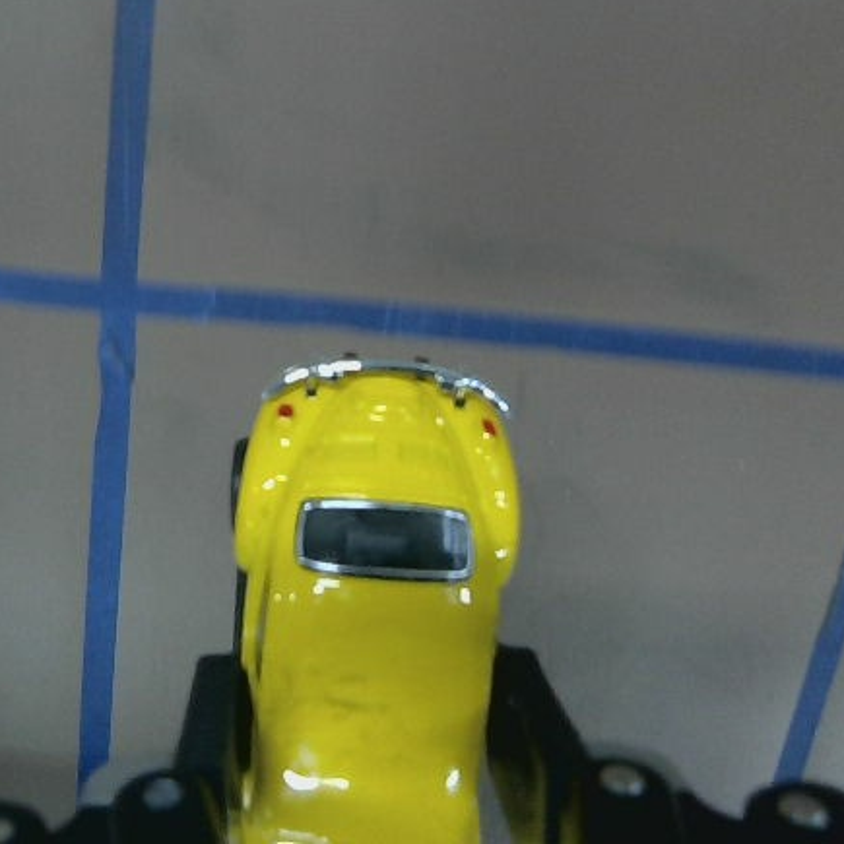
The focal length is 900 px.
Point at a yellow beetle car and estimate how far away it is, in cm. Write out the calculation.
Position in the image: (373, 480)
Edges: (244, 600), (496, 601)
Span in the image = √((496 - 244)² + (601 - 600)²) = 252 px
Actual span ≈ 4.0 cm
Depth = focal length · actual span / span in the image = 900 · 4.0 / 252 = 14.3 cm
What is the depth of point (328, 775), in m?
0.12
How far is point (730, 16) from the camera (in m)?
0.24
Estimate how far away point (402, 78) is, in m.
0.24
